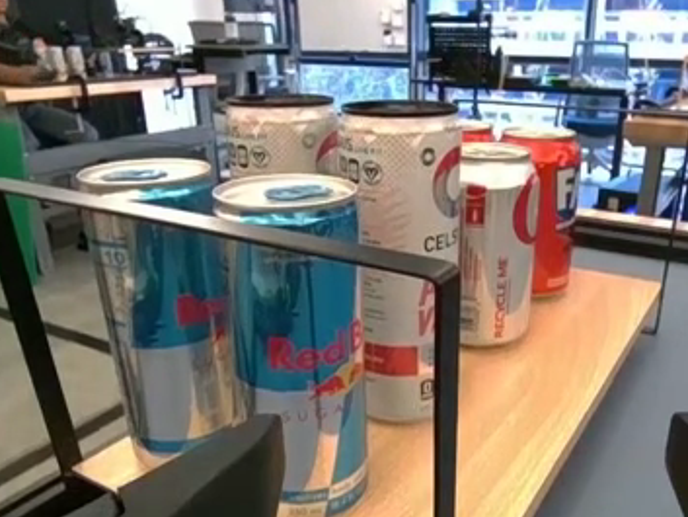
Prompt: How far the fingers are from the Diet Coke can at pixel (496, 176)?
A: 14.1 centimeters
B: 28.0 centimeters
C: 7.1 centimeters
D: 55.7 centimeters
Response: B

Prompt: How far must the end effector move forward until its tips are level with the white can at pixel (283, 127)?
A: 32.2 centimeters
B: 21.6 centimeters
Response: B

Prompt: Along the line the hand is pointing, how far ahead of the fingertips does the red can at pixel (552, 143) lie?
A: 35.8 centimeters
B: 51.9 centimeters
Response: A

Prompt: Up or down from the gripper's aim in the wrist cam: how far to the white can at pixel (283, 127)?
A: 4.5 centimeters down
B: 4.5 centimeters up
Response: B

